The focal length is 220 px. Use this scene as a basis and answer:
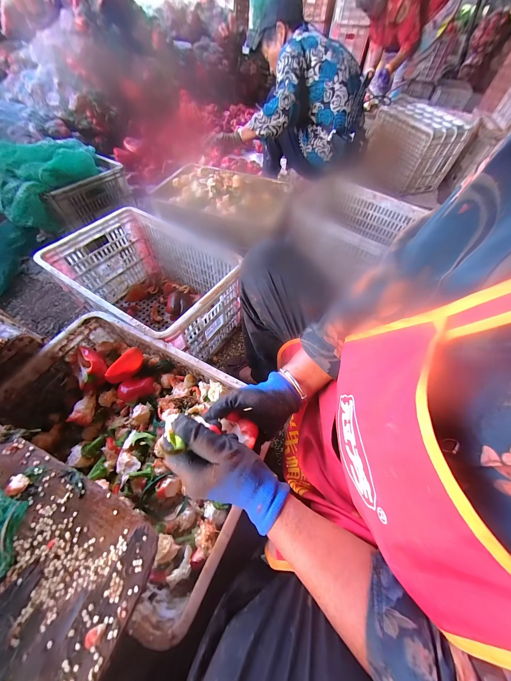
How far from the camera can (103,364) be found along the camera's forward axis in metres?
0.519

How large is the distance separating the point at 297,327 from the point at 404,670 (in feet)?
1.240

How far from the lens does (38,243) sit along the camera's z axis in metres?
1.113

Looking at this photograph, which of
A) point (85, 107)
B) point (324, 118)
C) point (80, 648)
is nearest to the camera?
point (80, 648)

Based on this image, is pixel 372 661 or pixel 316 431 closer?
pixel 372 661

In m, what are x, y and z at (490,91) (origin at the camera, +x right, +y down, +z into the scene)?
(1.708, -1.806, 1.631)

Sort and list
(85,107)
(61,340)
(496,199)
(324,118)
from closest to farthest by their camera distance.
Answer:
(496,199), (61,340), (324,118), (85,107)

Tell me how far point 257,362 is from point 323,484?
0.347 m

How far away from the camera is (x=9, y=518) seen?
0.250 metres

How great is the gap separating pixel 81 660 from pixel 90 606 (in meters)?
0.037

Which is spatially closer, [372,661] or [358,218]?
[372,661]

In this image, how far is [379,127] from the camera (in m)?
1.426

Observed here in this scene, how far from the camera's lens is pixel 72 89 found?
1346mm

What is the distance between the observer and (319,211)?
1070mm

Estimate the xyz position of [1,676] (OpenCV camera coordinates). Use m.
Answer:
(-0.247, 0.327, 0.219)

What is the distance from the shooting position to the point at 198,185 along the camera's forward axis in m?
0.900

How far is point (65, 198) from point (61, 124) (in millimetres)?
834

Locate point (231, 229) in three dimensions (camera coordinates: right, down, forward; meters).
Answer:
(-0.109, -0.499, 1.015)

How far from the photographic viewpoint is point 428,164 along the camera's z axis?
1.364 meters

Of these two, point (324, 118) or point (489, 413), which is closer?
point (489, 413)

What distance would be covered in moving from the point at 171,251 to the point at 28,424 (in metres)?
0.659

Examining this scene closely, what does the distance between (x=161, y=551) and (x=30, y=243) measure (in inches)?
56.11

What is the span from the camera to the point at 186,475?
0.821 feet
